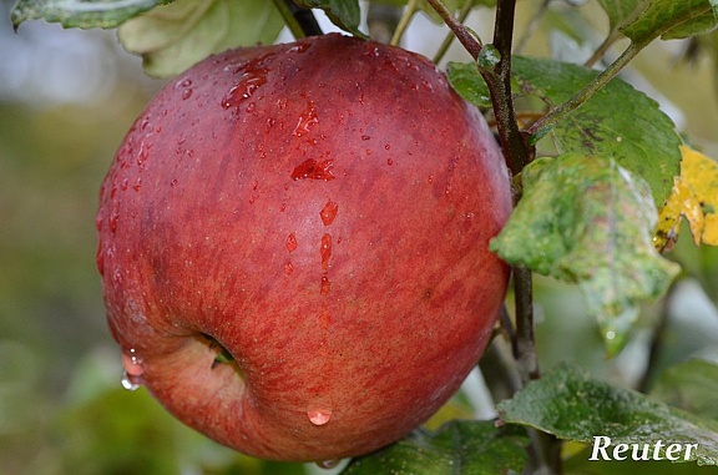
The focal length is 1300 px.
<question>the red apple at 303,247, width
(in centimeters)</question>
<answer>Best guess: 8.7 cm.</answer>
<question>Tell me how wide the green leaf at 588,236 is. (in centimeters)</question>
<answer>Something like 3.2 cm.</answer>
<question>What does the water droplet on apple at 246,85 measure across? (in centimeters)</question>
<answer>About 0.6 cm across.</answer>
<question>Which has the larger depth value, the green leaf at 588,236 or the red apple at 303,247?</question>
<answer>The red apple, I'd say.</answer>
